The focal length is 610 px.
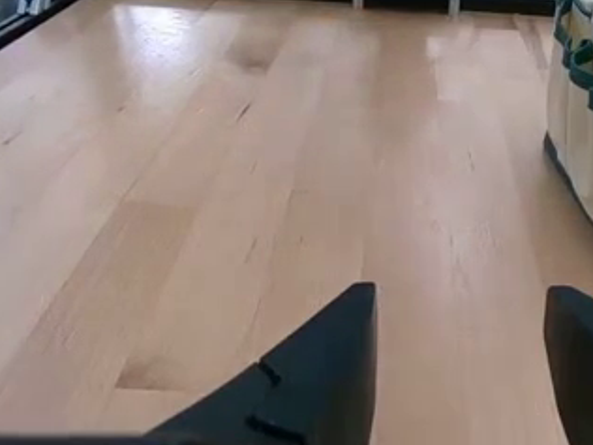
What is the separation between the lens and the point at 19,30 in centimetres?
61.4

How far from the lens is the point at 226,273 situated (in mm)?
318

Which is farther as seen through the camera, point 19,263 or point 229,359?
point 19,263

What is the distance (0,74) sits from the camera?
533 millimetres

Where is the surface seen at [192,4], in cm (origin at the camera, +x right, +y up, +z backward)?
(-10.8, 23.2, -67.5)

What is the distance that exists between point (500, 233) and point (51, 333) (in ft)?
0.75

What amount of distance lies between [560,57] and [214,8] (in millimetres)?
434

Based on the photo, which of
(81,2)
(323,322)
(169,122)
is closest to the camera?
(323,322)

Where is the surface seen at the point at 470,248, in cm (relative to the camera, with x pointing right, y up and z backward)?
(9.5, -1.4, -32.2)

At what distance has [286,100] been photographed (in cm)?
48.1

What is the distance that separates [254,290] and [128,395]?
7.4 centimetres

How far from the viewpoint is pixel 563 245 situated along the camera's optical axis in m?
0.32

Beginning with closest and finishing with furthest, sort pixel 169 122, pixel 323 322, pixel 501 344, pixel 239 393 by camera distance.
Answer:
pixel 239 393
pixel 323 322
pixel 501 344
pixel 169 122

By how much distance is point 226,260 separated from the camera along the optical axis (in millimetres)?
326

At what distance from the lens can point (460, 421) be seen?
9.25 inches

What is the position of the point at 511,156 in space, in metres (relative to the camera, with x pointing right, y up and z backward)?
(0.148, 0.045, -0.401)

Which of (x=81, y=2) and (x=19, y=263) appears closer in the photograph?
(x=19, y=263)

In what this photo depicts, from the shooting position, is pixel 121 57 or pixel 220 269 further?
pixel 121 57

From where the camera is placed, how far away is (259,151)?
0.42 m

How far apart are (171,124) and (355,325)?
0.39m

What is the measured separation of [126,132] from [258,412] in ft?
1.32

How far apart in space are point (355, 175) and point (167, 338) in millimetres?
161

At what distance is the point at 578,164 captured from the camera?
1.023 feet
